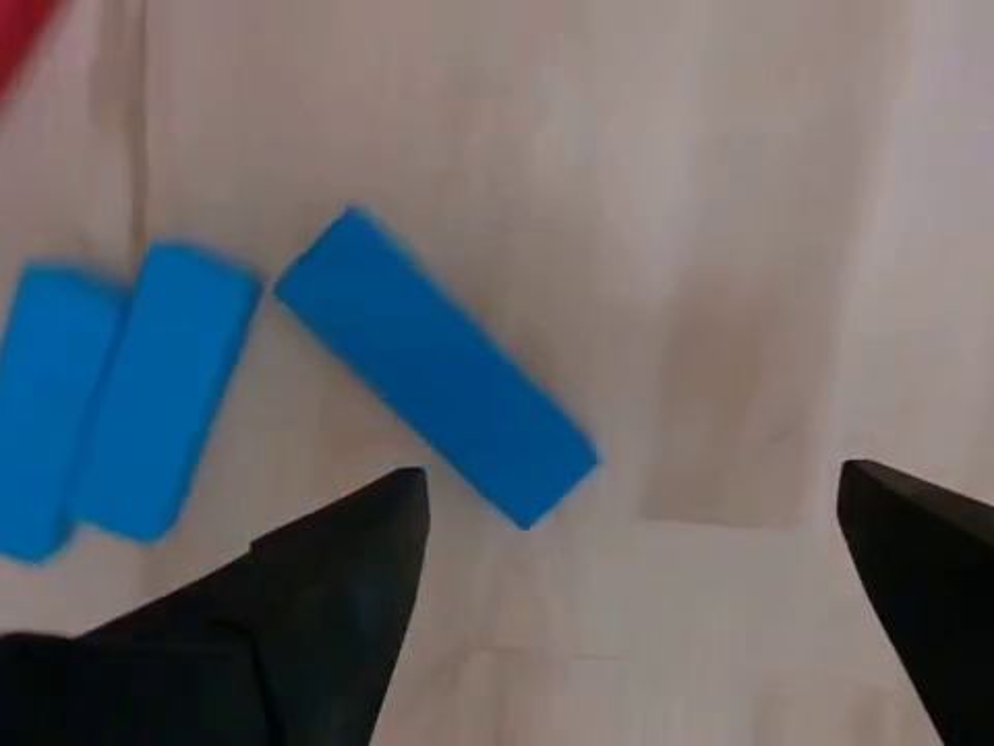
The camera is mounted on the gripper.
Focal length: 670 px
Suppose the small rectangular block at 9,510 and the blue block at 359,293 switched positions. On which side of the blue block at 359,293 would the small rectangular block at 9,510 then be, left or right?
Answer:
right
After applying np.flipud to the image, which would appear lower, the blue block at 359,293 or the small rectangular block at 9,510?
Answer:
the blue block
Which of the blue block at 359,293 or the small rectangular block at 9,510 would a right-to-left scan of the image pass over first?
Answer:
the blue block
